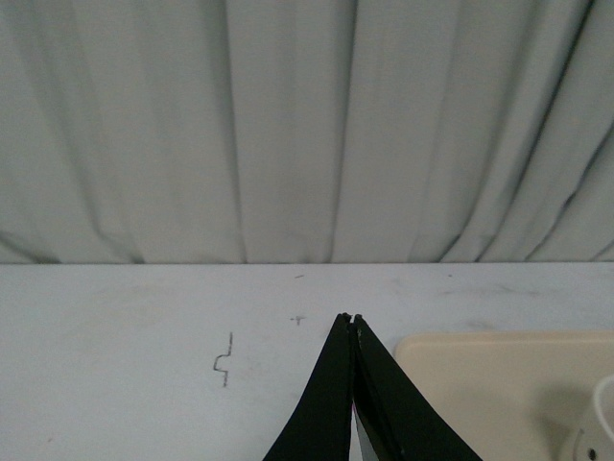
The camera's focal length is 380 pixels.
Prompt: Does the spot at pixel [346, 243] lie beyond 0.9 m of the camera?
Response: no

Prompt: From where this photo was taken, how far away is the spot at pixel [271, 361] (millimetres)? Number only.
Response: 405

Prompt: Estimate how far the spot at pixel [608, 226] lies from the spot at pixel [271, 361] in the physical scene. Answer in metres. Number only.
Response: 0.488

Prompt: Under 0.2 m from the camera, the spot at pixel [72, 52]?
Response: no

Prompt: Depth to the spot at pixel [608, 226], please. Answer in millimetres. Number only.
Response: 520

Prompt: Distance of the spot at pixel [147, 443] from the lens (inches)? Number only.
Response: 12.9

